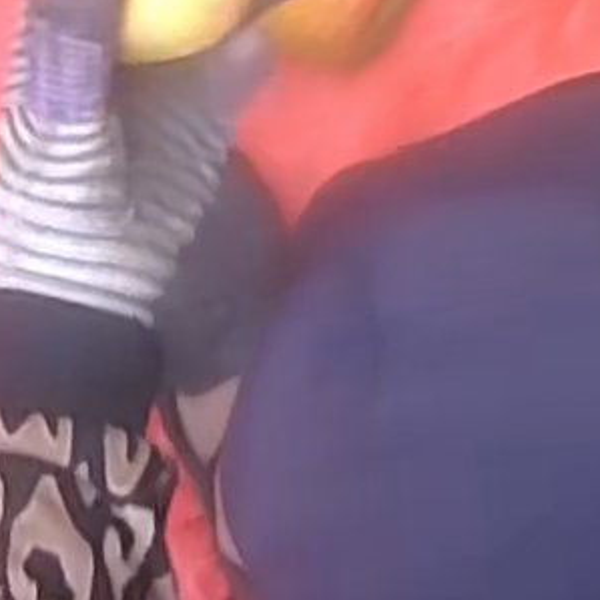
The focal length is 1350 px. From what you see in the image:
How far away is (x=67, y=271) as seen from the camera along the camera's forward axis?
416 millimetres

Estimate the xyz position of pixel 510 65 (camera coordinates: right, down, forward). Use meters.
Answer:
(0.100, -0.112, 0.663)

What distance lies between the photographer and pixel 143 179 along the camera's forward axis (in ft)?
1.426

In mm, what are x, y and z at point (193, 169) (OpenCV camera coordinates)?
(-35, -43, 450)

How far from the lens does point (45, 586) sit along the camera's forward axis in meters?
0.394

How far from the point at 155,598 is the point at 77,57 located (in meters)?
0.172

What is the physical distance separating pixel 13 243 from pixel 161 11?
0.275ft

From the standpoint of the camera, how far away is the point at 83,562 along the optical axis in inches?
15.81

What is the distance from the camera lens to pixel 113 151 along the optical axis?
406 millimetres

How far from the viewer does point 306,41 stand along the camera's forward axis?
23.39 inches

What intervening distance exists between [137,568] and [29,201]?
0.118m

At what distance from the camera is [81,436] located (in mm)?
399

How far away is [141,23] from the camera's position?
0.393 metres

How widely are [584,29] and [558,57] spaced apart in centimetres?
1.8

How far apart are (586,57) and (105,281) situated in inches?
12.99

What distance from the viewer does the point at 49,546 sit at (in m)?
0.397

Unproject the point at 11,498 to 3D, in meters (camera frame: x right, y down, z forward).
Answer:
(-0.086, 0.060, 0.399)
